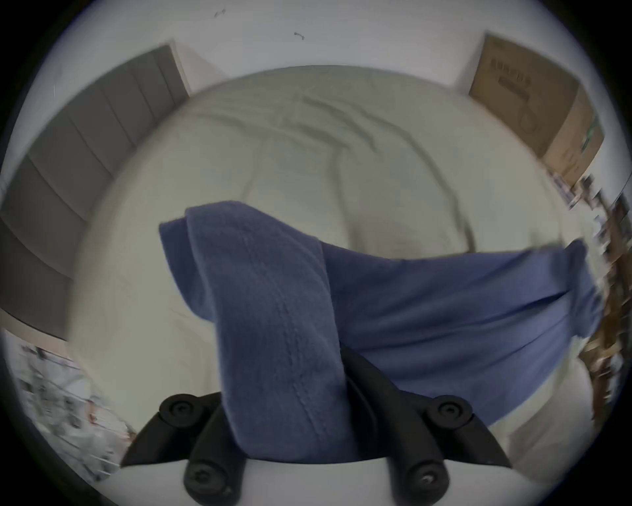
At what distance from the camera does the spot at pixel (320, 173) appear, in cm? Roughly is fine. I'd estimate 21 centimetres.
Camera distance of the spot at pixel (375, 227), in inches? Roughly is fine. It's 7 inches away.
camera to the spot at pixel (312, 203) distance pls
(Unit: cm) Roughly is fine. Somewhere near 19 centimetres.
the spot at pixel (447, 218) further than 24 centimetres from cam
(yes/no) No.
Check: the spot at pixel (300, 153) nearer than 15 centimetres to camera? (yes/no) No.
